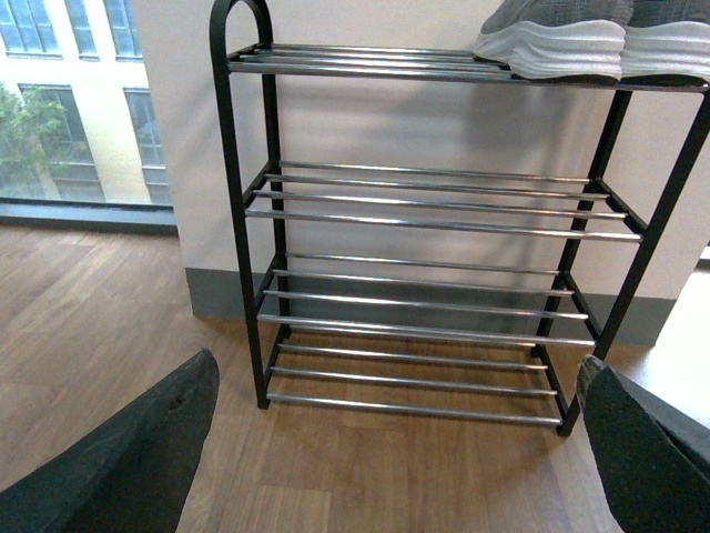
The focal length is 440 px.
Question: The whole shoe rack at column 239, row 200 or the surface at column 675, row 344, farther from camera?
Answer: The surface at column 675, row 344

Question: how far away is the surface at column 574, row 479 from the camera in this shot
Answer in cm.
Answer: 62.3 cm

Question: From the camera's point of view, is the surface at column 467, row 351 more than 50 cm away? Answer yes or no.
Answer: Yes

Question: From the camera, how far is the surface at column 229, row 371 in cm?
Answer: 77.7 cm

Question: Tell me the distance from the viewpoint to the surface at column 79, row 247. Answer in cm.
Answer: 116.8 cm

